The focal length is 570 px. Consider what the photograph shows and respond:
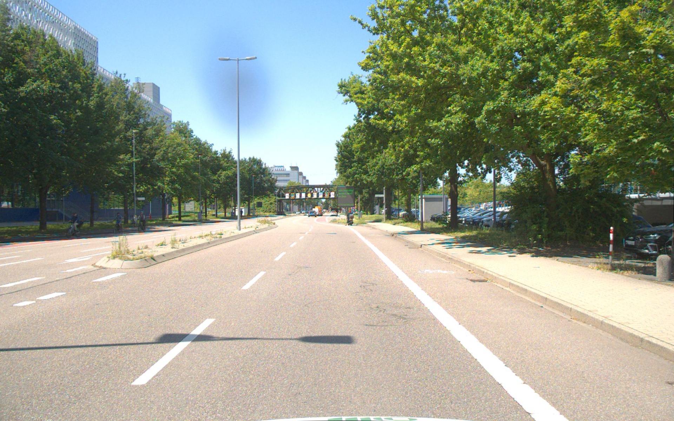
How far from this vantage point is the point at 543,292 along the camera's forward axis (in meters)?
10.2

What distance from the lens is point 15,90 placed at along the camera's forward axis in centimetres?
4153

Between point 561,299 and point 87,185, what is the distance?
53707 mm

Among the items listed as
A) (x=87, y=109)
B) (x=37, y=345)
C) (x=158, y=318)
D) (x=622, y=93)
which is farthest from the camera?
(x=87, y=109)

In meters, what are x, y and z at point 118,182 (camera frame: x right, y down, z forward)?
(-24.67, -2.53, 62.55)

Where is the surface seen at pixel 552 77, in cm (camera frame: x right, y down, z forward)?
(572, -337, 1543)

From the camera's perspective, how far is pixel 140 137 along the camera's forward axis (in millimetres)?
69809

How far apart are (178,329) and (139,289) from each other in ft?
12.8

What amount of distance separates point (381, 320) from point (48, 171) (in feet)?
159

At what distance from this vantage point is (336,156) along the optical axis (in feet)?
244

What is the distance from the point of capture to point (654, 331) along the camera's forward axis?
696 centimetres

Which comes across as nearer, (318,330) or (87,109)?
(318,330)

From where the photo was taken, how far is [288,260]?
1680 centimetres

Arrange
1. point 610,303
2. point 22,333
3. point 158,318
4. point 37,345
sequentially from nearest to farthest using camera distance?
point 37,345 < point 22,333 < point 158,318 < point 610,303

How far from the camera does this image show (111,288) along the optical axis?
1078 centimetres

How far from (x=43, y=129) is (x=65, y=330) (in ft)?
145

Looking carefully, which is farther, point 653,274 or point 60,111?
point 60,111

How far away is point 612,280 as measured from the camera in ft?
36.5

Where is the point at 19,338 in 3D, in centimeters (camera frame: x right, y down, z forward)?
(-380, 147, 667)

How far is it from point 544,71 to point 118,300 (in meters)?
12.1

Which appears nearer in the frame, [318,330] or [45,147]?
[318,330]

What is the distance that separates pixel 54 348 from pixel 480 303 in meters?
6.41

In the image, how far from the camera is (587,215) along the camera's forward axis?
68.7 ft
